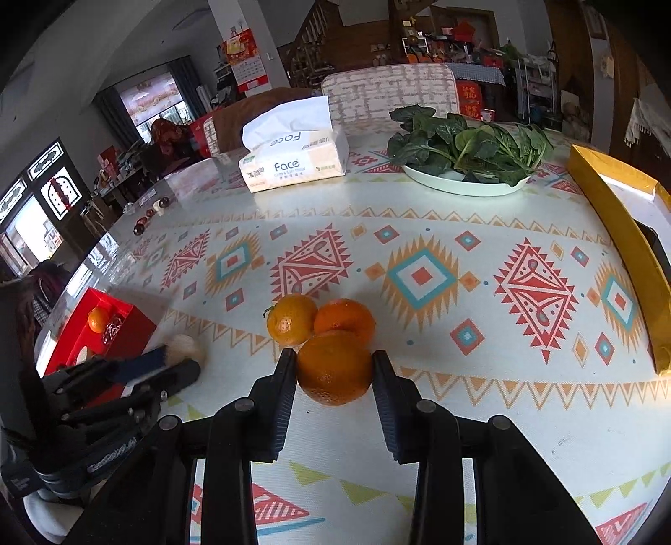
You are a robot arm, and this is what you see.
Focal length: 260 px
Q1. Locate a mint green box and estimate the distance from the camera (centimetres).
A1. I can't tell, because I don't see any mint green box.

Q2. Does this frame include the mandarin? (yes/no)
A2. yes

